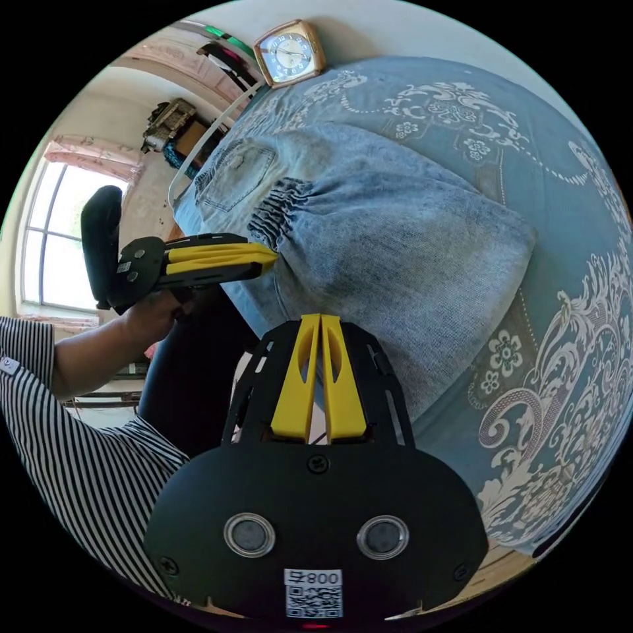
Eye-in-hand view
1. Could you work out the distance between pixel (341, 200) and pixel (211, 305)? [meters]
Estimated: 0.327 m.
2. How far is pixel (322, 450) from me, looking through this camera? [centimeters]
Pixel (322, 450) sits about 4.8 cm away.
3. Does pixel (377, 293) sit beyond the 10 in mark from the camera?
no
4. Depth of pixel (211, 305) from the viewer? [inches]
Close to 14.2 in.
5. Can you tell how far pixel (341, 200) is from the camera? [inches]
It's roughly 8.0 in from the lens.
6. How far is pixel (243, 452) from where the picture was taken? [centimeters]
I'd estimate 4.5 cm.
